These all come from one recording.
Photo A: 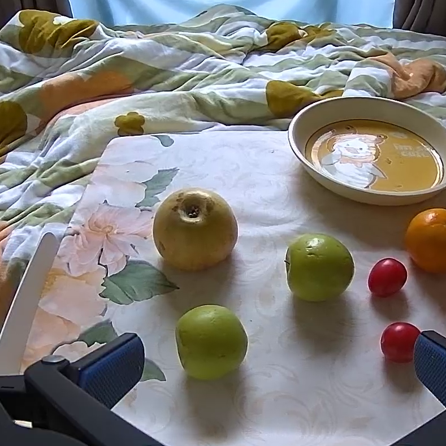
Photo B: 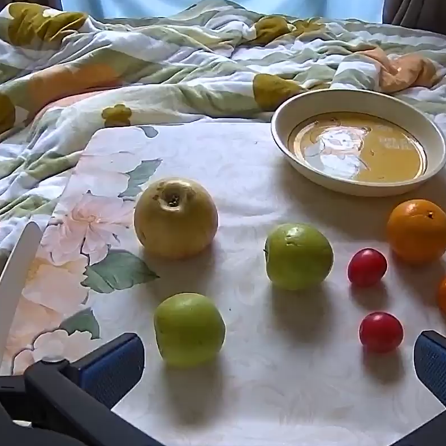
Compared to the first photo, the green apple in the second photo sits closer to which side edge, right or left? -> right
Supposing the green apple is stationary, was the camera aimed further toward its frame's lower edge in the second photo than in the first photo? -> yes
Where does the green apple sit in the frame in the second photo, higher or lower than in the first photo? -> higher
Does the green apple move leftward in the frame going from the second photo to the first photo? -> yes
